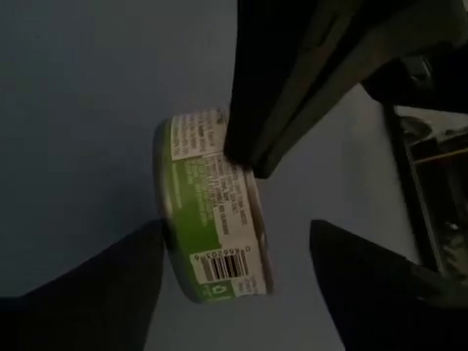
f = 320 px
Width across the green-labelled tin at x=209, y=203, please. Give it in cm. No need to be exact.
3
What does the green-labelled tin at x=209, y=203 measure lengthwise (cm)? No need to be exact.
7
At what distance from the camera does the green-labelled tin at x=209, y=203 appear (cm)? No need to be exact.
10
